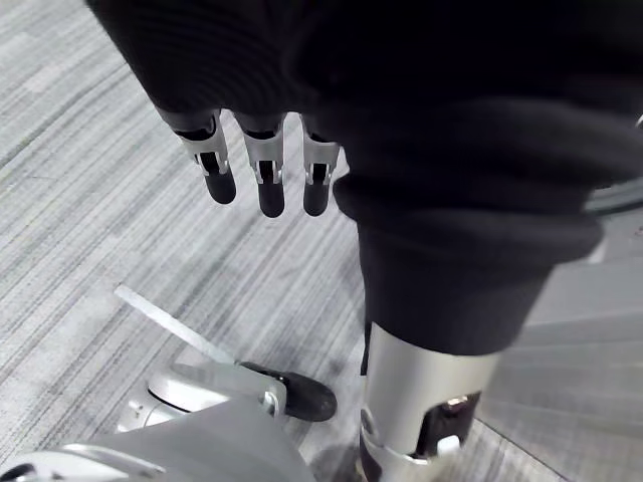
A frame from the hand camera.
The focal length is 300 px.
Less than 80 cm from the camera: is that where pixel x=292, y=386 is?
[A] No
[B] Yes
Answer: [B]
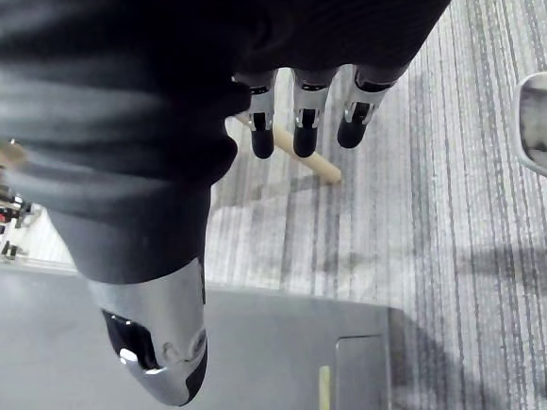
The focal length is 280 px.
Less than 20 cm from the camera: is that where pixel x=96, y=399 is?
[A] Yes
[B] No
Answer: [A]
